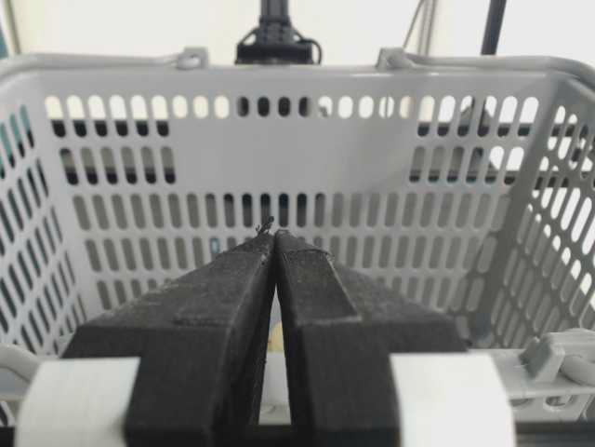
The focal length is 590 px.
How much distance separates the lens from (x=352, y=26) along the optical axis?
107.9 centimetres

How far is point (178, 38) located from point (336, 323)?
42.38 inches

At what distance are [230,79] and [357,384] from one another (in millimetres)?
333

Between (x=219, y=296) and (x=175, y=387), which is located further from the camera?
(x=219, y=296)

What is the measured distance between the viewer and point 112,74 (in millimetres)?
374

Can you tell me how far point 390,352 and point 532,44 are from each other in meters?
1.254

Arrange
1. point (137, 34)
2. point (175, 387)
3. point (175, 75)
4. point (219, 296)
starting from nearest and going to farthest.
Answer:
1. point (175, 387)
2. point (219, 296)
3. point (175, 75)
4. point (137, 34)

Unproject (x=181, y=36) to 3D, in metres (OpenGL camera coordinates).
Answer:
(-0.191, 0.334, -1.080)

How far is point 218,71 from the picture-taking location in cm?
37.7

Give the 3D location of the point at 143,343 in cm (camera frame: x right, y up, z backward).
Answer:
(-1.9, -1.6, -7.9)

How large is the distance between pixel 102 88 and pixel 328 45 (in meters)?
0.775

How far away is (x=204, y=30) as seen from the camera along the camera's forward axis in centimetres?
107.4

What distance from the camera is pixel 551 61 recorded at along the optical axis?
15.18 inches

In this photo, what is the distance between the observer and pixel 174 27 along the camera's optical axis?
1.071 metres

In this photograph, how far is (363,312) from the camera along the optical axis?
90 millimetres

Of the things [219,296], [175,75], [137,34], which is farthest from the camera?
[137,34]

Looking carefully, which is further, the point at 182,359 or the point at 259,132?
the point at 259,132

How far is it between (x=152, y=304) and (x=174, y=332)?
0.054 feet

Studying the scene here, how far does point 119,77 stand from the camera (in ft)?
1.232

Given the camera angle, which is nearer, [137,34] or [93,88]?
[93,88]

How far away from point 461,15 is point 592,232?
0.847m

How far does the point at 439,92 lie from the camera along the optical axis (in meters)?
0.392

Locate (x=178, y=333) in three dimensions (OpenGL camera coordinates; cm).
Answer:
(-1.5, -1.6, -8.1)
